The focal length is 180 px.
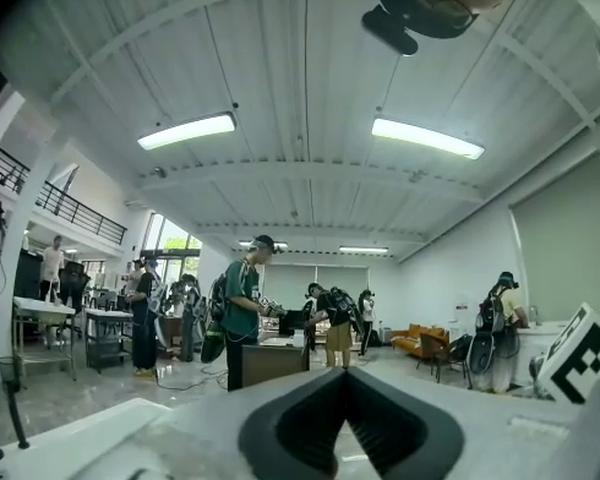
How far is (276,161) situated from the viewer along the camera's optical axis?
2388 millimetres

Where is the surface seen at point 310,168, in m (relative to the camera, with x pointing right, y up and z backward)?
(0.109, 0.900, -2.302)

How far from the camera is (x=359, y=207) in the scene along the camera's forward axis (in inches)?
124.21

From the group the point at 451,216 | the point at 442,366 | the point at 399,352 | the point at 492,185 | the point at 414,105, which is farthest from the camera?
the point at 399,352

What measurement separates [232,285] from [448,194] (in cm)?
282.2

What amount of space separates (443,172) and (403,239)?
79.60 inches

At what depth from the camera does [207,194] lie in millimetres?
3164

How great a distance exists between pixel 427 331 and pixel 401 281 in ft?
6.449

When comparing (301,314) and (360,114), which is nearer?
(360,114)

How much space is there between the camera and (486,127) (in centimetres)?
121.8

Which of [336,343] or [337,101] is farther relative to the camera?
[336,343]

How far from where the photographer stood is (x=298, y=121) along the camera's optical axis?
181.9 cm

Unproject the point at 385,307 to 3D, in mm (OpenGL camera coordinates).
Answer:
(2305, -1848, -4448)

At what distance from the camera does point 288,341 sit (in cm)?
145.7

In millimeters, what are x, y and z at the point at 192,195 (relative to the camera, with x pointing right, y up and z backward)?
(-1892, 816, -3188)

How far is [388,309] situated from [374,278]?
984 millimetres

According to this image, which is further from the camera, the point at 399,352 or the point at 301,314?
the point at 399,352

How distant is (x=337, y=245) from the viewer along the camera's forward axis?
4.565 metres

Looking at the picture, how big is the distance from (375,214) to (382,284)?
2.504 m

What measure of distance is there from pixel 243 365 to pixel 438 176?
309.9 centimetres

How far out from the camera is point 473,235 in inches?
90.95

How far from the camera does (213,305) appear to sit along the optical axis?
1.440m

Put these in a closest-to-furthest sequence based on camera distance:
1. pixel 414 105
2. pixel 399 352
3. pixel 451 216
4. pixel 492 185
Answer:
pixel 414 105, pixel 492 185, pixel 451 216, pixel 399 352
